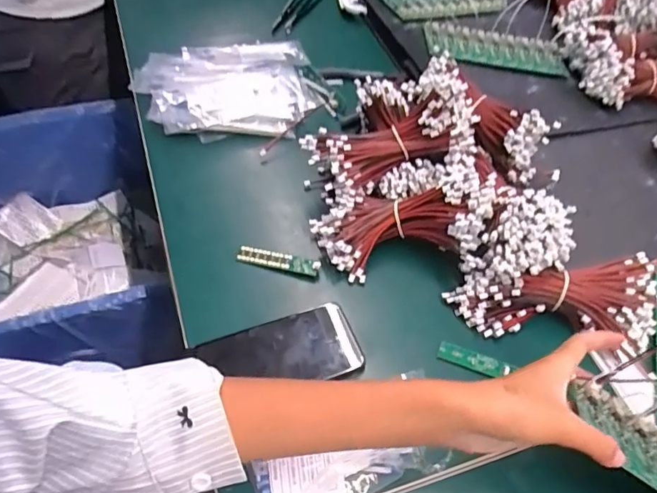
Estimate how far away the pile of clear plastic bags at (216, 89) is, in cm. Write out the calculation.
Edges: (136, 93), (309, 86)
Actual span ≈ 21.9 cm
Span in the image = √((309 - 136)² + (93 - 86)²) = 173 px
Focal length ≈ 500 px
Distance from the camera = focal length · actual span / span in the image = 500 · 21.9 / 173 = 63.3 cm
